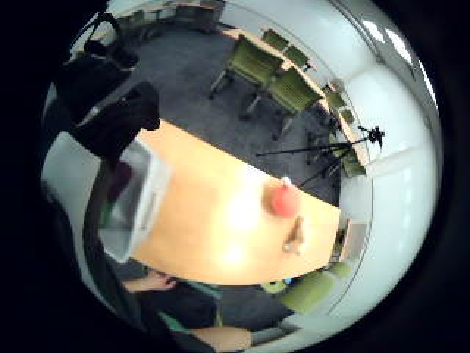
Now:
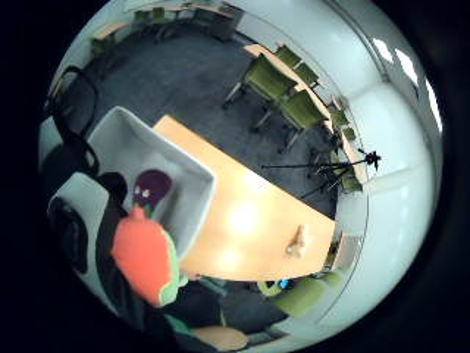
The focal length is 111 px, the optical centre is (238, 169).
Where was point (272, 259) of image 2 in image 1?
[267, 258]
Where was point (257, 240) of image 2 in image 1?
[245, 237]
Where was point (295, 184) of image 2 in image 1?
[294, 171]
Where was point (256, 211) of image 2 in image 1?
[240, 201]
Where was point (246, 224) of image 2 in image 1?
[227, 218]
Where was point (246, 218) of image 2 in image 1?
[227, 210]
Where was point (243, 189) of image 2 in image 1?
[221, 175]
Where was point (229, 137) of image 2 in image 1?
[218, 127]
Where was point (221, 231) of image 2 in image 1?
[196, 228]
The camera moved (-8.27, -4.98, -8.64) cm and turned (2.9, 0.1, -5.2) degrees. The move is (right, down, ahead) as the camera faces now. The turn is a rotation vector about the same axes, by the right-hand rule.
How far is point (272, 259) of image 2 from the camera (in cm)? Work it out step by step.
Match in image 1: (267, 258)
Lens distortion: too large to triangulate
Depth by eye ≈ 43.0 cm
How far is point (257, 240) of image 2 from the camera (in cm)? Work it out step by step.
Match in image 1: (245, 237)
Lens distortion: too large to triangulate
Depth by eye ≈ 42.7 cm
